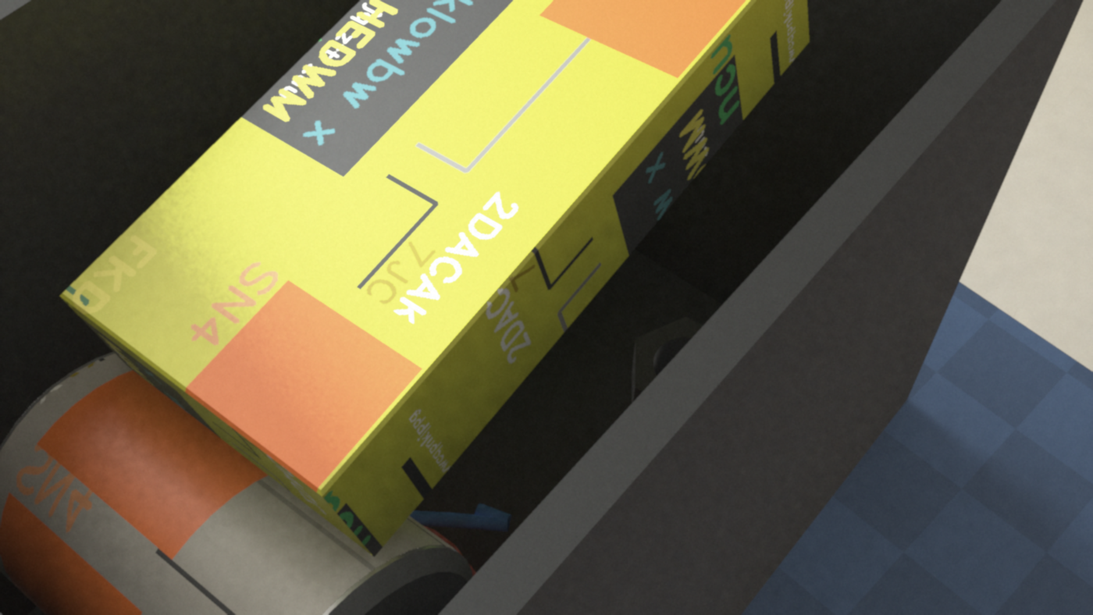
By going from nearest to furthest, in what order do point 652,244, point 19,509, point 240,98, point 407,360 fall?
point 407,360
point 19,509
point 240,98
point 652,244

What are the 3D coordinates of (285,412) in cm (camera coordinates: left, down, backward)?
(5.5, 2.2, -27.4)

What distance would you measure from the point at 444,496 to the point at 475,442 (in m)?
0.025

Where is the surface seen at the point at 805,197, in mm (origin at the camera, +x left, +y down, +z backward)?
(-90, -38, -456)

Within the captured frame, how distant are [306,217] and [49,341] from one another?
0.416 ft

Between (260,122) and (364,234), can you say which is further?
(260,122)

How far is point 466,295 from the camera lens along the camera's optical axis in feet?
0.918

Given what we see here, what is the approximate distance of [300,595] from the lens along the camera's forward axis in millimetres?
282

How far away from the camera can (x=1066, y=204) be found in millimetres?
1404

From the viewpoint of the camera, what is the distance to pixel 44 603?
1.049ft

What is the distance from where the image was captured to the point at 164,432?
0.315 m

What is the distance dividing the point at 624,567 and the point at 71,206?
0.192 meters

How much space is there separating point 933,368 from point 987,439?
0.036m

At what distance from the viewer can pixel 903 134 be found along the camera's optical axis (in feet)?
0.952

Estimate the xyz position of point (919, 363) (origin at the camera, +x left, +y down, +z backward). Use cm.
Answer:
(-13.7, 2.0, -47.9)

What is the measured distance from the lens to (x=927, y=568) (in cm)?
46.7

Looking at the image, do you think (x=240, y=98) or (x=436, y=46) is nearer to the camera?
(x=436, y=46)

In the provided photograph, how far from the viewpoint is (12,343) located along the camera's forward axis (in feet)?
1.220

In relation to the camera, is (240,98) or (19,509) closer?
(19,509)

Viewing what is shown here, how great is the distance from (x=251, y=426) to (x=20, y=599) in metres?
0.218

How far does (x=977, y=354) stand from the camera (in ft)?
1.712

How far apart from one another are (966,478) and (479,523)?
18.7 cm

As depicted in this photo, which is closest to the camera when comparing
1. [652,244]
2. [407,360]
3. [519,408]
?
[407,360]
